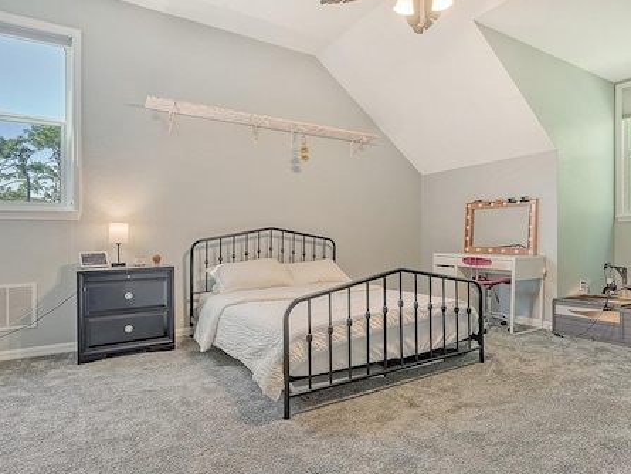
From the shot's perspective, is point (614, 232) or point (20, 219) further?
point (614, 232)

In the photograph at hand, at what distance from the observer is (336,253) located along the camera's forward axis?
16.9 feet

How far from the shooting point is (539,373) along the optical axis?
284 centimetres

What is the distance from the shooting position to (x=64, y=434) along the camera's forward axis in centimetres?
225

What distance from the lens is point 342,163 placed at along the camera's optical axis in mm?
5157

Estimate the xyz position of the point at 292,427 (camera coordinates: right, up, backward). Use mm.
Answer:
(-107, -980, -2202)

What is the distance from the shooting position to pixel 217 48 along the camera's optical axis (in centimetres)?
442

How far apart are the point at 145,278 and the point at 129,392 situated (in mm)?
1096

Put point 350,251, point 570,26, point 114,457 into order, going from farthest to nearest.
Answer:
1. point 350,251
2. point 570,26
3. point 114,457

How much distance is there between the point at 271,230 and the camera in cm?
468

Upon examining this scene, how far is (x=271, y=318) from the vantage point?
270 centimetres

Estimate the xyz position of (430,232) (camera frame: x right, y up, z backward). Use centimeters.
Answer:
(161, 7, -569)

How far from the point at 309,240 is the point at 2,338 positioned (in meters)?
2.84

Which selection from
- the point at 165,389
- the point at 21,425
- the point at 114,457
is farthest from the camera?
the point at 165,389

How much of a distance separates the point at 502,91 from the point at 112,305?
158 inches

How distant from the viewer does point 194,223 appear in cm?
434

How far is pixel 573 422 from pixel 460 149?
11.7ft

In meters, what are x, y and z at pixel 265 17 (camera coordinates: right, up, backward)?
(-0.46, 2.13, -4.12)

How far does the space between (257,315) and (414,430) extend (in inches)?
49.2

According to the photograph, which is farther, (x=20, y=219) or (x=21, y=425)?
(x=20, y=219)

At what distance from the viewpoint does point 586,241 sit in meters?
4.37

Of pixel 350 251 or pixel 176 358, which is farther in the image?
pixel 350 251

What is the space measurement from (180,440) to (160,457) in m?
0.15
